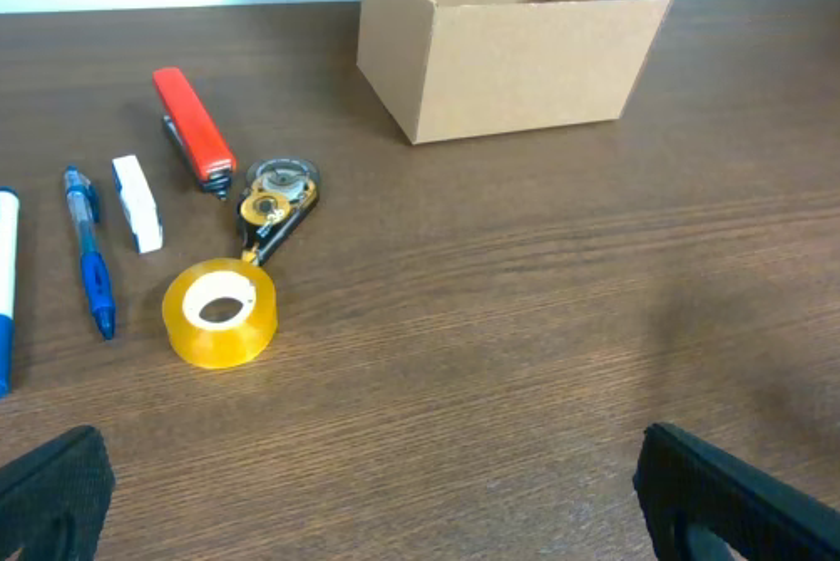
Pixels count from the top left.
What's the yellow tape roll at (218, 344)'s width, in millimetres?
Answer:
The yellow tape roll at (218, 344): about 52 millimetres.
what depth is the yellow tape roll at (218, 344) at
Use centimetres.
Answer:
Close to 25.0 centimetres.
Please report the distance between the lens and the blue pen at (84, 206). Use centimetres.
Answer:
Close to 31.3 centimetres.
